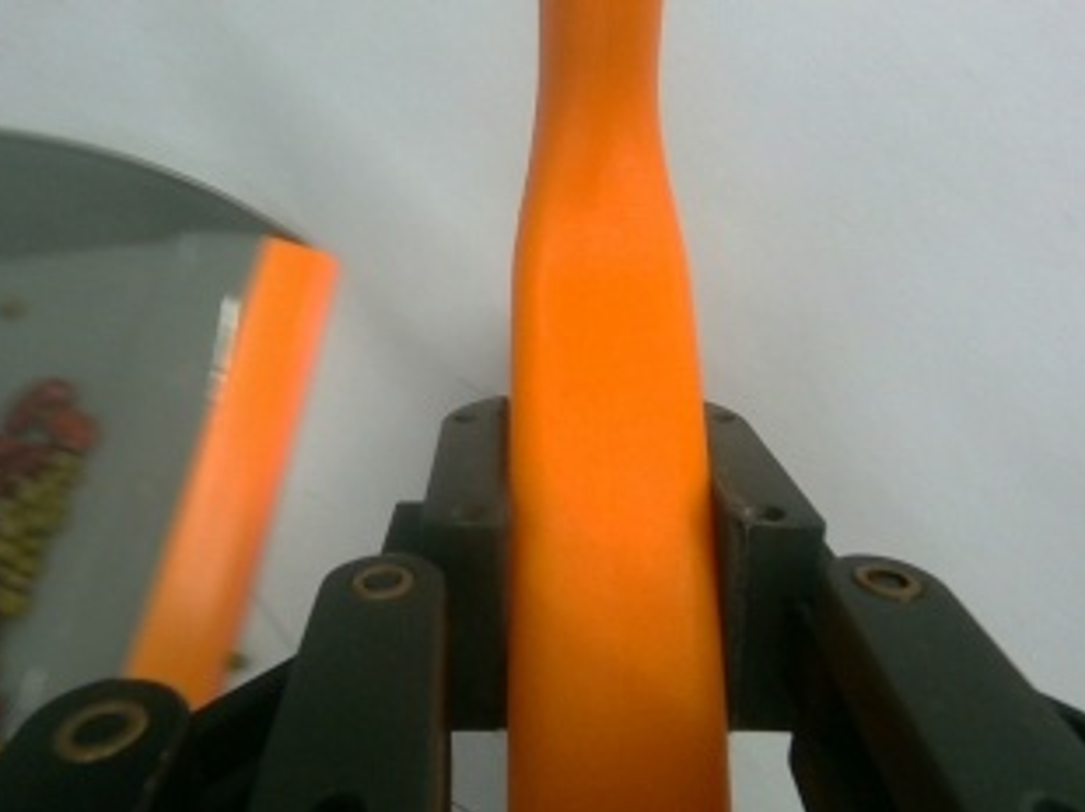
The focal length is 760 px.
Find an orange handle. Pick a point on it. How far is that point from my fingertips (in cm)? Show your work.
Where the fingertips would meet: at (580, 463), depth: about 11.2 cm
Orange handle: at (617, 715), depth: about 7.4 cm
Forward = object depth - fingertip depth = 7.4 - 11.2 = -3.8 cm
Right of the fingertips: about 0.1 cm
Down from the fingertips: about 2.2 cm
Total distance = sqrt(forward^2 + right^2 + down^2) = sqrt((-3.8)^2 + 0.1^2 + 2.2^2) = 4.4 cm
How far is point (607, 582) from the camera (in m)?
0.08
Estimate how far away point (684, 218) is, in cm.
19.1
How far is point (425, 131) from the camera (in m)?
0.20
